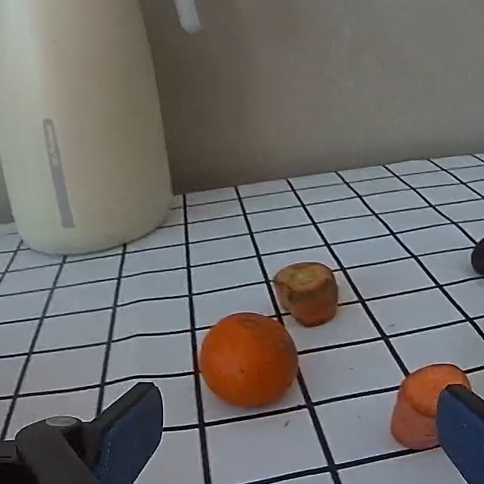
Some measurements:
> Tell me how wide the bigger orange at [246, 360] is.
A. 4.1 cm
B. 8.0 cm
A. 4.1 cm
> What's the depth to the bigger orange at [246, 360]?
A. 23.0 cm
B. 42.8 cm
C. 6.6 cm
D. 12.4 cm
A. 23.0 cm
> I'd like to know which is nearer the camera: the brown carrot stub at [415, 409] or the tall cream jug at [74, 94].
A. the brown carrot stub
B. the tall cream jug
A. the brown carrot stub
